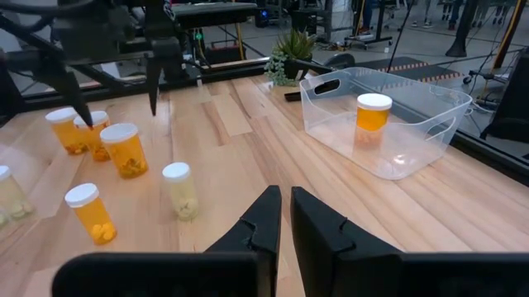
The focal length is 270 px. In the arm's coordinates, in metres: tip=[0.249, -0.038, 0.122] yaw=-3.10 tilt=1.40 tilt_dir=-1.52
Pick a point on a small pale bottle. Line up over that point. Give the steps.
Small pale bottle: at (177, 170)
Spot straight below the gripper: below the picture
Error right in the picture ≈ -0.104 m
Error up in the picture ≈ 0.141 m
Picture right, in the arm's axes = (cos(yaw), sin(yaw)) = (cos(-3.10), sin(-3.10)) = (-0.999, -0.042)
Picture up, in the arm's axes = (-sin(yaw), cos(yaw)) = (0.042, -0.999)
Move = error right × picture right + error up × picture up = -0.104 × (-0.999, -0.042) + 0.141 × (0.042, -0.999) = (0.110, -0.136) m
New position = tip + move = (0.249, -0.038) + (0.110, -0.136) = (0.359, -0.174) m
Distance to move = √(0.110² + (-0.136)²) = 0.175 m
Already lined up (within 0.02 m)? 0.175 ≥ 0.02, so no
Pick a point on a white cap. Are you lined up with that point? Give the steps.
White cap: at (83, 194)
Spot straight below the gripper: below the picture
Error right in the picture ≈ -0.185 m
Error up in the picture ≈ 0.109 m
Picture right, in the arm's axes = (cos(yaw), sin(yaw)) = (cos(-3.10), sin(-3.10)) = (-0.999, -0.042)
Picture up, in the arm's axes = (-sin(yaw), cos(yaw)) = (0.042, -0.999)
Move = error right × picture right + error up × picture up = -0.185 × (-0.999, -0.042) + 0.109 × (0.042, -0.999) = (0.189, -0.101) m
New position = tip + move = (0.249, -0.038) + (0.189, -0.101) = (0.438, -0.139) m
Distance to move = √(0.189² + (-0.101)²) = 0.214 m
Lined up (within 0.02 m)? 0.214 ≥ 0.02, so no
